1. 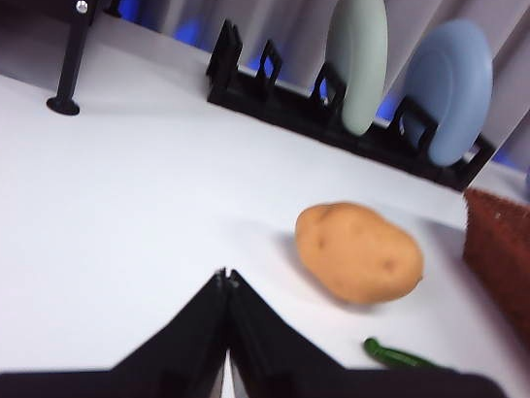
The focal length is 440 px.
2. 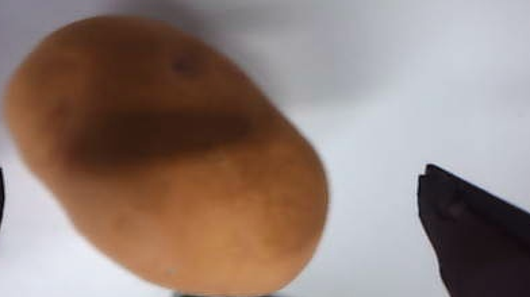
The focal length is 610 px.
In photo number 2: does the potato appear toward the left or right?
left
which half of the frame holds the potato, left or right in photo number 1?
right
